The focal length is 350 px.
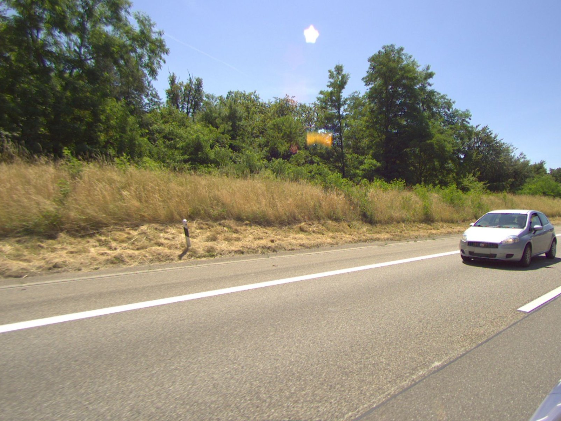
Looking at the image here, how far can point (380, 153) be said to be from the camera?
44.7 metres

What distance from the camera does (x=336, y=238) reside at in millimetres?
14229

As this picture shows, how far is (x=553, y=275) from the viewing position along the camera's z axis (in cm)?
729

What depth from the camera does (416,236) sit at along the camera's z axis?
17128mm

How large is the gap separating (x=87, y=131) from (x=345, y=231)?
56.7 feet

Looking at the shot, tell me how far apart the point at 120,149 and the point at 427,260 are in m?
19.5

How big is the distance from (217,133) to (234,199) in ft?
68.1

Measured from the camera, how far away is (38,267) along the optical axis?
7.92 metres

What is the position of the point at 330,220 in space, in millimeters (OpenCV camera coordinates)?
(2391, 471, 16507)

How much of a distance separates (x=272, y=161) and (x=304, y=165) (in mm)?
4708

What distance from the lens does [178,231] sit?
11204 mm

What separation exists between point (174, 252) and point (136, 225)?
1.91 m

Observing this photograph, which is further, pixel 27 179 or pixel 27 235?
pixel 27 179

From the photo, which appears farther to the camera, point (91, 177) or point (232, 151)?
point (232, 151)

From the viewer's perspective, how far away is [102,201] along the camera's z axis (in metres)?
10.7

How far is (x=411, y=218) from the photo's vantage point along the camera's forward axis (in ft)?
68.2

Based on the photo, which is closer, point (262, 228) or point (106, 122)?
point (262, 228)

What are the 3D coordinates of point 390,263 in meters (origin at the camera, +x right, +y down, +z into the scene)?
(2.93, 1.36, 9.20)

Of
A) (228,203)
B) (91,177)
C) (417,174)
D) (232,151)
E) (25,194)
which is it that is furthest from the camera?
(417,174)

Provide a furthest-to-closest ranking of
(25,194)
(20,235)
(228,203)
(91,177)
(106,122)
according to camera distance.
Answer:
1. (106,122)
2. (228,203)
3. (91,177)
4. (25,194)
5. (20,235)

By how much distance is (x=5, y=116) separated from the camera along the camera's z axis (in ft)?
74.1

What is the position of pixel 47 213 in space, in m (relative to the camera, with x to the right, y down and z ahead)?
(-6.33, 0.09, 9.68)

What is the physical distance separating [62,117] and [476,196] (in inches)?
1204
